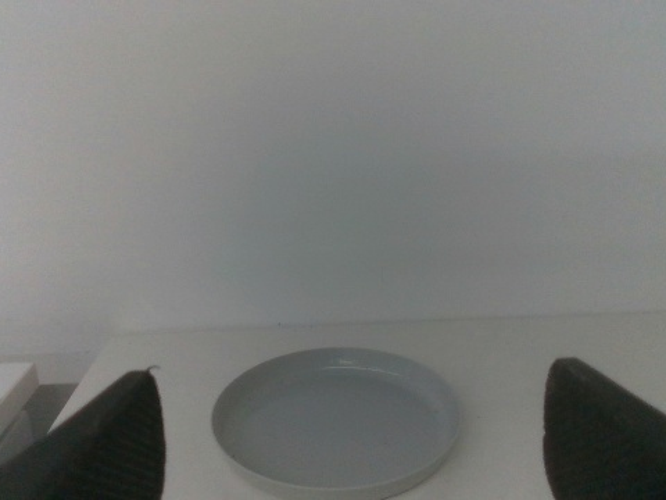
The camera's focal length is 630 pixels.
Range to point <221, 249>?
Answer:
Close to 62.5 cm.
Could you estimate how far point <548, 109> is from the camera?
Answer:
Its depth is about 59.0 cm.
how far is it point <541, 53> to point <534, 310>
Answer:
About 25.8 cm apart.
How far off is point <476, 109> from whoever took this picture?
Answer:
Close to 58.8 cm.
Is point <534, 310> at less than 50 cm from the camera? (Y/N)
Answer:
N
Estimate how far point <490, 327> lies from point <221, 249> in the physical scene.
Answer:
About 28.3 cm.
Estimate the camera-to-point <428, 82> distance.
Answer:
57.8 cm, roughly.
